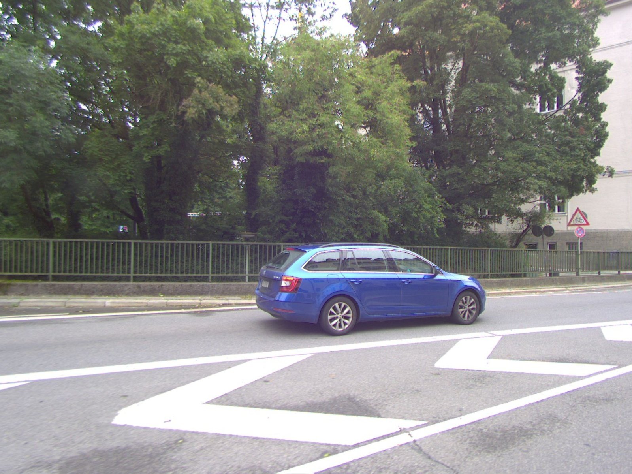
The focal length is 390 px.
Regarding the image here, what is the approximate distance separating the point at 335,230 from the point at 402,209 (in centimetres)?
416

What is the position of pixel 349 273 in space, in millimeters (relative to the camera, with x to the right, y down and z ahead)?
(545, 581, 6412)

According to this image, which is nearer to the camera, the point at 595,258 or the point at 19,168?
the point at 19,168

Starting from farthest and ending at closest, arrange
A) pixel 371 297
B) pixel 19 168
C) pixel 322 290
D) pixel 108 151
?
pixel 108 151 → pixel 19 168 → pixel 371 297 → pixel 322 290

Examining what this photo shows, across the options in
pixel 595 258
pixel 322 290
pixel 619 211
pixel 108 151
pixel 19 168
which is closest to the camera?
pixel 322 290

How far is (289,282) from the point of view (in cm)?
597

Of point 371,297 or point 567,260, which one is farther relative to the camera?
point 567,260

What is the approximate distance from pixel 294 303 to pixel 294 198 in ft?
36.4

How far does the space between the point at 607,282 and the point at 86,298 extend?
18.4 m

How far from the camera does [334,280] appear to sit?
6259 millimetres

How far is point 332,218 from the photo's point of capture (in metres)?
16.3

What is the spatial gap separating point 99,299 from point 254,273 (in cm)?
478

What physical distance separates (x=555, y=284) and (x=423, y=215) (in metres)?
5.67

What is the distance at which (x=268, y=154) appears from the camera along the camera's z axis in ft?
48.3

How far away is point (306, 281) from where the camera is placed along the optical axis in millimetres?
6057

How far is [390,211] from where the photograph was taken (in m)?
18.0

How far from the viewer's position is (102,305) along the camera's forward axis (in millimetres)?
8311

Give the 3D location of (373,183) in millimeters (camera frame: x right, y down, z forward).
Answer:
(2711, -2441, 18778)

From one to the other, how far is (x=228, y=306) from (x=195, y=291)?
140 cm

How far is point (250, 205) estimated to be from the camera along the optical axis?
16295 mm

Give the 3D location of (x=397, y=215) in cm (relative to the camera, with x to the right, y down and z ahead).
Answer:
(375, -93, 1818)

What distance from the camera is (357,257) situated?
6842 millimetres

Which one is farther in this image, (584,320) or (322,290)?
(584,320)
